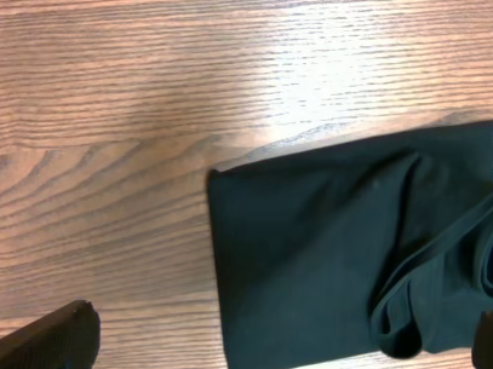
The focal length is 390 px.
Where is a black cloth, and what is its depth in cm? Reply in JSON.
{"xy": [388, 234], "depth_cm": 29.5}
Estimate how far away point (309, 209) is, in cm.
29.0
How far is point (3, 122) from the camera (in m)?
0.265
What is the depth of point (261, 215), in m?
0.289
